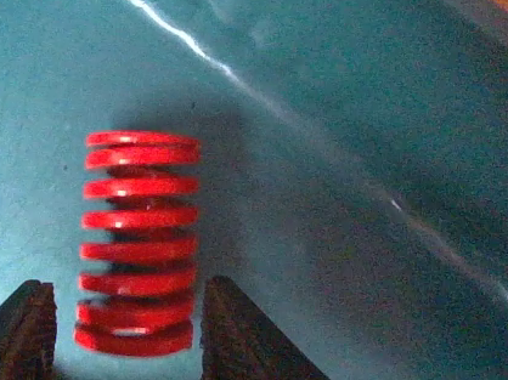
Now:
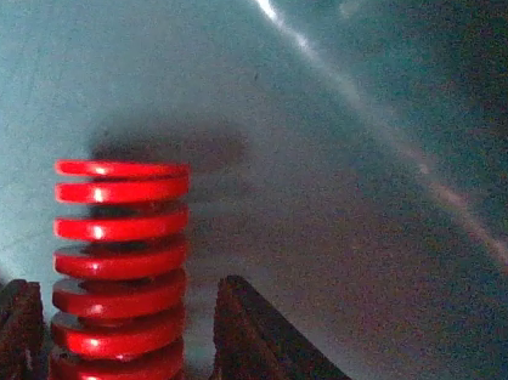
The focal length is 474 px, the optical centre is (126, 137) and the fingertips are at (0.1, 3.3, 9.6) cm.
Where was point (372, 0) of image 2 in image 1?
[276, 28]
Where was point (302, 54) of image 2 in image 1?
[230, 81]
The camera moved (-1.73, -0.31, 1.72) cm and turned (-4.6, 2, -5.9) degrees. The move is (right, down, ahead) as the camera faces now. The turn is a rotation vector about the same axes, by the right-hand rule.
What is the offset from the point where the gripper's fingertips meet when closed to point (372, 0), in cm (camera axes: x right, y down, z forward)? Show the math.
In image 1: (276, 28)
Lens distortion: small
Corrected for the turn = (276, 28) rotated by (4.6, -2, 5.9) degrees = (273, 4)
Shift in x = 273 - 372 = -99 px
Pixels from centre = 273 - 126 = 147 px
Depth = (focal length * move right - pixels from centre * move ahead) / shift = (474 * (-1.73) - 147 * 1.72) / (-99) = (-820.02 - 252.84) / (-99) = -1072.86 / (-99) = 10.8 cm
Right of the camera = (x - centre x) * depth / focal length = (372 - 126) * 10.8 / 474 = 5.6 cm
Down from the camera = (y - centre y) * depth / focal length = (0 - 137) * 10.8 / 474 = -3.1 cm
Offset = (right, down, depth) - fingertips = (5.6, -3.1, 10.8) - (0.1, 3.3, 9.6) = (5.5, -6.4, 1.2) cm
If I closed now, would that point be between the fingertips? no
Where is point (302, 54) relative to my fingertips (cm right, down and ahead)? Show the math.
In image 1: (230, 81)
Lens distortion: small
Corrected for the turn = (230, 81) rotated by (4.6, -2, 5.9) degrees = (221, 53)
Shift in x = 221 - 302 = -81 px
Pixels from centre = 221 - 126 = 95 px
Depth = (focal length * move right - pixels from centre * move ahead) / shift = (474 * (-1.73) - 95 * 1.72) / (-81) = (-820.02 - 163.4) / (-81) = -983.42 / (-81) = 12.1 cm
Right of the camera = (x - centre x) * depth / focal length = (302 - 126) * 12.1 / 474 = 4.5 cm
Down from the camera = (y - centre y) * depth / focal length = (54 - 137) * 12.1 / 474 = -2.1 cm
Offset = (right, down, depth) - fingertips = (4.5, -2.1, 12.1) - (0.1, 3.3, 9.6) = (4.4, -5.4, 2.5) cm
If I closed now, would that point be between the fingertips? no
